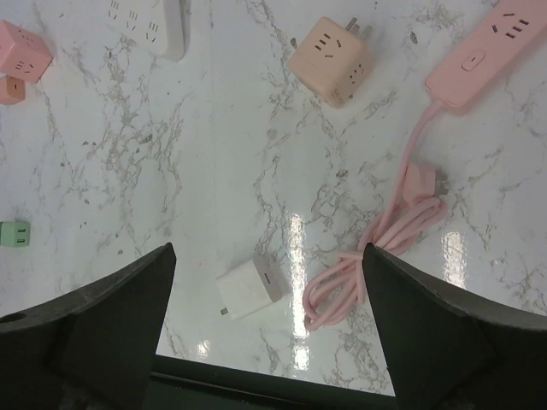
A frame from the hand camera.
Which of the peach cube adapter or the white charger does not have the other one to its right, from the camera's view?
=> the peach cube adapter
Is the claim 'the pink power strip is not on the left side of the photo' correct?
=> yes
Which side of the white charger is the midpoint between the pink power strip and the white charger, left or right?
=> right
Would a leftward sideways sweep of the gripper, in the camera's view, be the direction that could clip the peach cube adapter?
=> no
